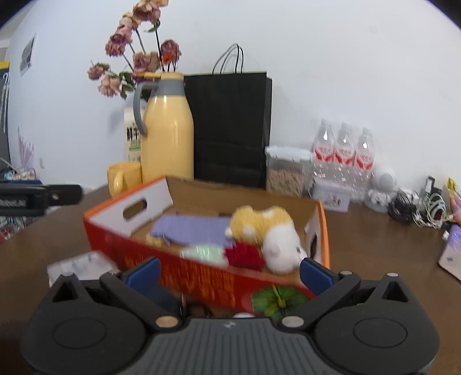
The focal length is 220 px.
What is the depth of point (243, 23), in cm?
49.7
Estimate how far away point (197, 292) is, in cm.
22.7
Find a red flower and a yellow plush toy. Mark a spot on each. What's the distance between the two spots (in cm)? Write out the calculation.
Red flower: at (244, 255), depth ≈ 27.2 cm
Yellow plush toy: at (248, 226), depth ≈ 33.1 cm
Gap across the image ≈ 3.5 cm
Depth gap = 33.1 - 27.2 = 5.9 cm
Total distance = sqrt(gap across the image^2 + depth gap^2) = sqrt(3.5^2 + 5.9^2) = 6.9 cm
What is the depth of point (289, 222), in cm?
32.5
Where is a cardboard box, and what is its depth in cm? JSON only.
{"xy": [120, 237], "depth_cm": 23.4}
